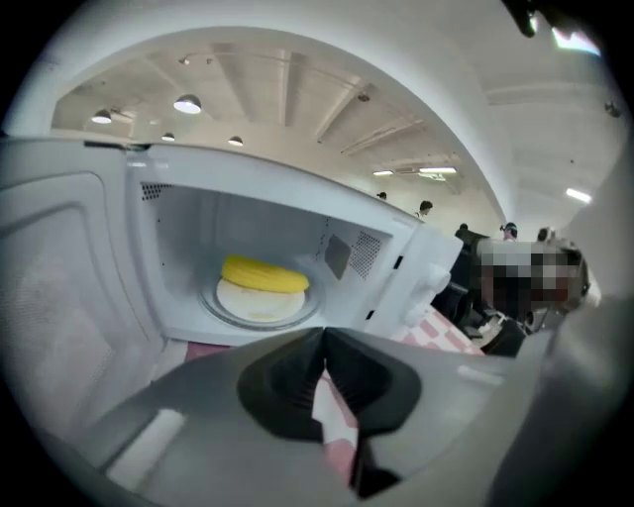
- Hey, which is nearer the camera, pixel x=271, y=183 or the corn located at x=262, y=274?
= pixel x=271, y=183
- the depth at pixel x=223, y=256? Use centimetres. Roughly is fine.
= 33
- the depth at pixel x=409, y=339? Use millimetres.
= 311
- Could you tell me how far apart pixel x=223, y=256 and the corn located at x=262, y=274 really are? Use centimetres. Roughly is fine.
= 16
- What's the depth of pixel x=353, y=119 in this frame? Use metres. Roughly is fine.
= 3.20
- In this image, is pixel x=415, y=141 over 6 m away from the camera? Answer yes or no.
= No
